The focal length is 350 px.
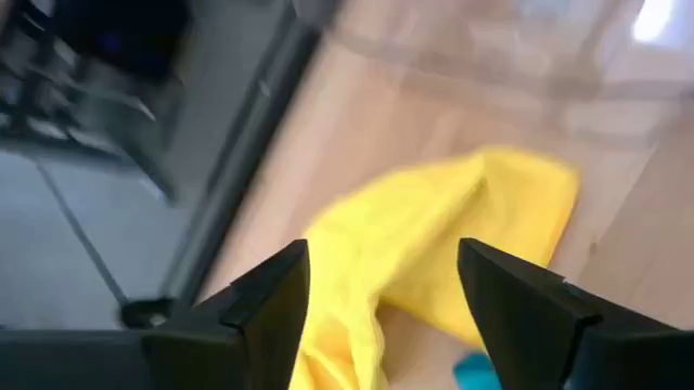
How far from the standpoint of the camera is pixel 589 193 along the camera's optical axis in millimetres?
238

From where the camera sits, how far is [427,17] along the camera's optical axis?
326mm

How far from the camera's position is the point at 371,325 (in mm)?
226

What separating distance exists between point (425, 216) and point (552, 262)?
0.095 meters

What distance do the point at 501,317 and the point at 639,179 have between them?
214 millimetres

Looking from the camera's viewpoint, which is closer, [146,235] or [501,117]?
[501,117]

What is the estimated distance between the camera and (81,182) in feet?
7.745

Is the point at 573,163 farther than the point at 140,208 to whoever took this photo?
No

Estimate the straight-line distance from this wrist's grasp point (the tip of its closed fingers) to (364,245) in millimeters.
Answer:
156

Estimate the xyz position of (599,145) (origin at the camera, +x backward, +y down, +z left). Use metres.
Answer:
(-0.240, -0.036, -0.172)

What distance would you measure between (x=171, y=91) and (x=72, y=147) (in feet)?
1.918

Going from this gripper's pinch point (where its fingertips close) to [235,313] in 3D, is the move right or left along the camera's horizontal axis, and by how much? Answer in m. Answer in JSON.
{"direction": "left", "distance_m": 0.031}

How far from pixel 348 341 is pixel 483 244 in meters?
0.189

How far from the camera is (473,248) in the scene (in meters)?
0.095

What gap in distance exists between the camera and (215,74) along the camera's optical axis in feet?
6.045

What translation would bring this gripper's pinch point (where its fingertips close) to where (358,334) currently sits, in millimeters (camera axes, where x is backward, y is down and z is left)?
(-125, 72, 4)

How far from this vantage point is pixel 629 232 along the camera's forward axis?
0.730 feet

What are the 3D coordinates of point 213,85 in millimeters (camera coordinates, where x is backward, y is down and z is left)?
(-1829, -593, 715)

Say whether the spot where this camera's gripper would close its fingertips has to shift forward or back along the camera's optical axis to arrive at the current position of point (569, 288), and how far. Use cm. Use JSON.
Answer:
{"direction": "back", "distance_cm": 3.8}

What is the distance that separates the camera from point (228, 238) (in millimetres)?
398

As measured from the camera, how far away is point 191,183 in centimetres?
176.7

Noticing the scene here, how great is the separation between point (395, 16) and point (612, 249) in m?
0.274

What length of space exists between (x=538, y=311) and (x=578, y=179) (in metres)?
0.218

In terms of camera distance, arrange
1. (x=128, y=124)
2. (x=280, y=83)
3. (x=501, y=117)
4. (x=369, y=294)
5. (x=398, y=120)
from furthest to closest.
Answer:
(x=128, y=124) → (x=280, y=83) → (x=398, y=120) → (x=501, y=117) → (x=369, y=294)

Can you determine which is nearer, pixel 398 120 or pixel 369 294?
pixel 369 294

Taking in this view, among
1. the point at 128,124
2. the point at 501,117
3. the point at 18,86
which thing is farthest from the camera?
the point at 128,124

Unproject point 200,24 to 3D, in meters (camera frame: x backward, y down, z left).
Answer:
(-2.008, -1.004, 0.863)
